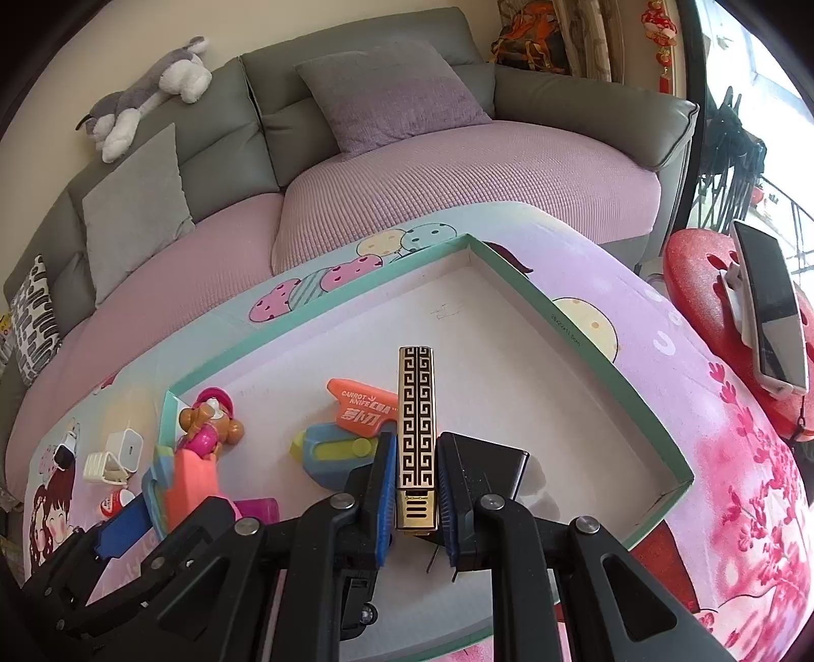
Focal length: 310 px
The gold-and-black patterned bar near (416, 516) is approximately 14 mm in width.
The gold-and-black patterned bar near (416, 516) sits 103 mm from the camera.
